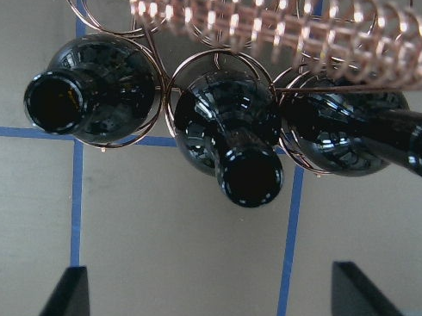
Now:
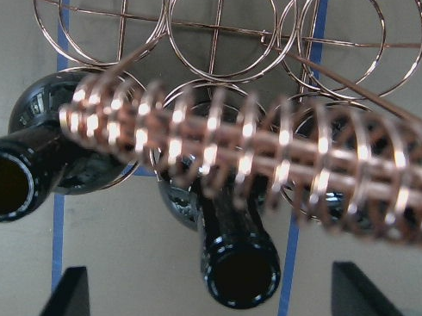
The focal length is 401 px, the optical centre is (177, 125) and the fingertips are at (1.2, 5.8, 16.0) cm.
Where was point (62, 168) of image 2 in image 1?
[93, 108]
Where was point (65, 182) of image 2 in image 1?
[93, 127]
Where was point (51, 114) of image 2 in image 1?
[82, 65]
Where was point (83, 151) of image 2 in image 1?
[111, 97]
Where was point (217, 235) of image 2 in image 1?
[228, 150]
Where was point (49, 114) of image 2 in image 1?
[80, 65]
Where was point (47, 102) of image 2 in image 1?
[77, 58]
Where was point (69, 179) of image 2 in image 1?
[96, 124]
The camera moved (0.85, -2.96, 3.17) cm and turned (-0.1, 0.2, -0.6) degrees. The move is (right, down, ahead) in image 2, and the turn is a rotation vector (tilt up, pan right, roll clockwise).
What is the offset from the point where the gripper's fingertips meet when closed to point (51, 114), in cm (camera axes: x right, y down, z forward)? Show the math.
In image 1: (82, 65)
Lens distortion: small
Corrected for the turn = (82, 65) rotated by (0.1, -0.2, 0.6) degrees = (81, 63)
Disparity in y = 63 - 114 = -51 px
Pixels from centre = 63 - 125 = -62 px
Depth = (focal length · move down - pixels from centre · move ahead) / disparity = (401 · (-2.96) - (-62) · 3.17) / (-51) = (-1186.96 - (-196.54)) / (-51) = -990.42 / (-51) = 19.4 cm
Right of the camera = (x - centre x) · depth / focal length = (51 - 177) · 19.4 / 401 = -6.1 cm
Down from the camera = (y - centre y) · depth / focal length = (114 - 125) · 19.4 / 401 = -0.5 cm
From the fingertips = (right, down, depth) - fingertips = (-6.1, -0.5, 19.4) - (1.2, 5.8, 16.0) = (-7.3, -6.3, 3.4) cm
If I closed now, would that point be between the fingertips? no
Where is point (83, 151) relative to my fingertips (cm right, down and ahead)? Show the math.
In image 1: (111, 97)
Lens distortion: small
Corrected for the turn = (111, 97) rotated by (0.1, -0.2, 0.6) degrees = (110, 96)
Disparity in y = 96 - 151 = -55 px
Pixels from centre = 96 - 125 = -29 px
Depth = (focal length · move down - pixels from centre · move ahead) / disparity = (401 · (-2.96) - (-29) · 3.17) / (-55) = (-1186.96 - (-91.93)) / (-55) = -1095.03 / (-55) = 19.9 cm
Right of the camera = (x - centre x) · depth / focal length = (83 - 177) · 19.9 / 401 = -4.7 cm
Down from the camera = (y - centre y) · depth / focal length = (151 - 125) · 19.9 / 401 = 1.3 cm
From the fingertips = (right, down, depth) - fingertips = (-4.7, 1.3, 19.9) - (1.2, 5.8, 16.0) = (-5.9, -4.5, 3.9) cm
If I closed now, would that point be between the fingertips? no
